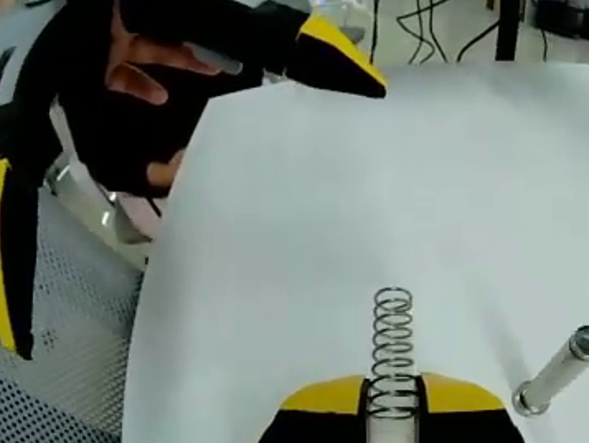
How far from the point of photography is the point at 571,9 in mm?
2828

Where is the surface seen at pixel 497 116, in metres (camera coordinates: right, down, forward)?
(0.186, -0.102, 0.278)

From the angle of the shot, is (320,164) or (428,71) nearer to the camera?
(320,164)

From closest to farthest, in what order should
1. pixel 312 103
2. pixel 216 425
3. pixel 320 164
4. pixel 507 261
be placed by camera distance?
pixel 216 425
pixel 507 261
pixel 320 164
pixel 312 103

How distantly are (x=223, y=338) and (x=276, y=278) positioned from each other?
0.044 m

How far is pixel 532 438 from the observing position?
96mm

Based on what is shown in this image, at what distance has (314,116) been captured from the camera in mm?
329

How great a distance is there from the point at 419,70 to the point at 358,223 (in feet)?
0.938

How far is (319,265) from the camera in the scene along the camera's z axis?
0.627 feet

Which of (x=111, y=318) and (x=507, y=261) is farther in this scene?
(x=111, y=318)

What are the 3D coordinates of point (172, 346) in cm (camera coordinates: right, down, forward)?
(-6.8, 6.4, 17.1)

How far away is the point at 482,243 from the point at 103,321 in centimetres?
22.6

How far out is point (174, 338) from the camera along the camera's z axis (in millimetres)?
175

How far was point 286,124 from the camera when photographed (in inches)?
12.87

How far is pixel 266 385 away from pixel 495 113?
0.304 metres

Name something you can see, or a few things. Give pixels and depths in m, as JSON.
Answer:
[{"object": "spring", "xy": [393, 326], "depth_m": 0.153}, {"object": "metal pin", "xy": [560, 367], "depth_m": 0.079}]

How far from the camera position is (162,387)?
15.4cm

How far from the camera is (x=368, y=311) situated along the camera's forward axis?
162 millimetres
